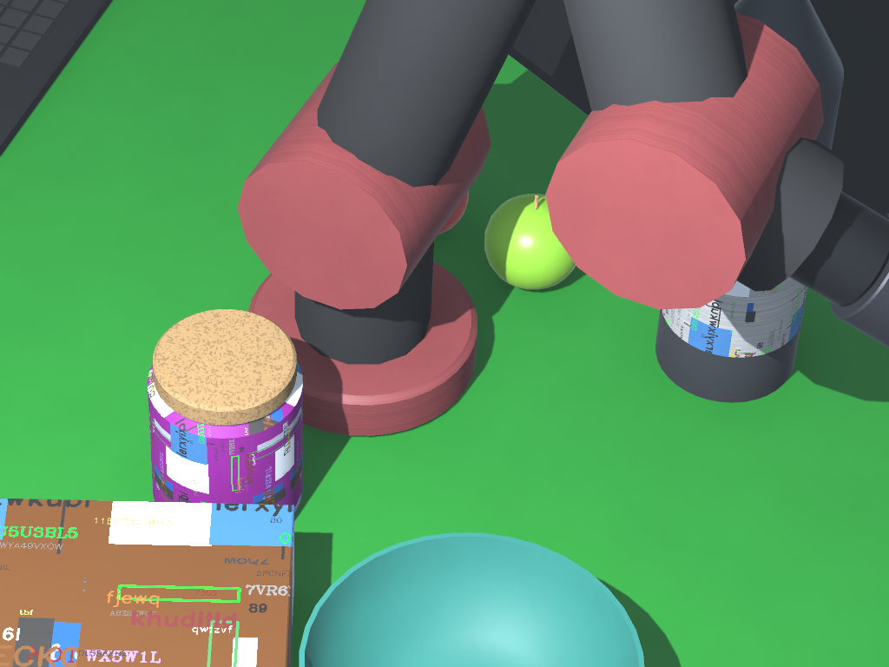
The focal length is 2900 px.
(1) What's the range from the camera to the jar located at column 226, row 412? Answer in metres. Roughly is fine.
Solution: 1.6 metres
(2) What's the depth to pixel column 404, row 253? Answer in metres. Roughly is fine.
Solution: 1.6 metres
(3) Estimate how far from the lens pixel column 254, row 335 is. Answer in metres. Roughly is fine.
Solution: 1.7 metres
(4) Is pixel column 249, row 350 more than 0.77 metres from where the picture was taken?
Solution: yes
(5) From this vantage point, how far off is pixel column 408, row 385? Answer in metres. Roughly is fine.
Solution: 1.8 metres
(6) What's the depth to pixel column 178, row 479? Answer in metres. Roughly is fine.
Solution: 1.7 metres
